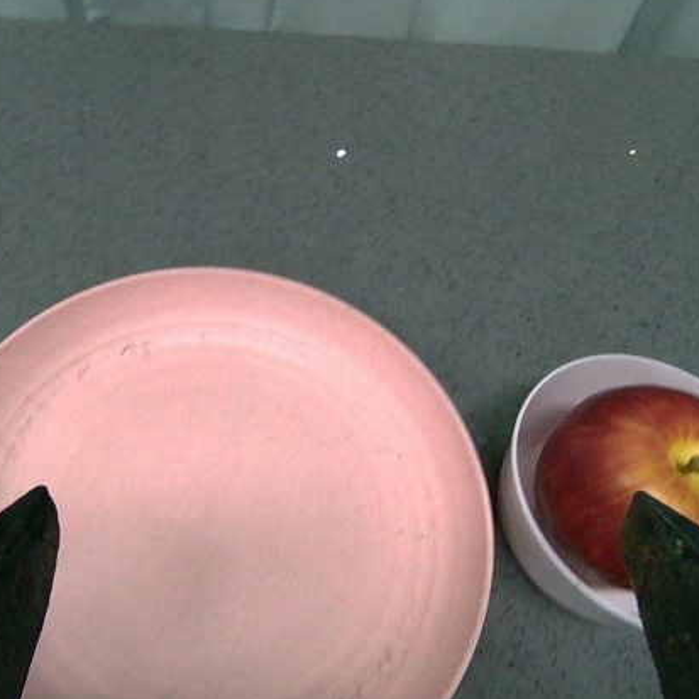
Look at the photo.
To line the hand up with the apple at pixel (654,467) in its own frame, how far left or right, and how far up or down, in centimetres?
You'd move 12.4 cm to the right and 7.3 cm down.
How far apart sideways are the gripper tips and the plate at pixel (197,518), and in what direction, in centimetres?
Estimate: 4.0 cm to the left.
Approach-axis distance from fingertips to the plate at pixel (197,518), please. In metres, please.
Still 0.136 m.
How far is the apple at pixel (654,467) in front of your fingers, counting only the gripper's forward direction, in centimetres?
Around 11.1 cm forward.
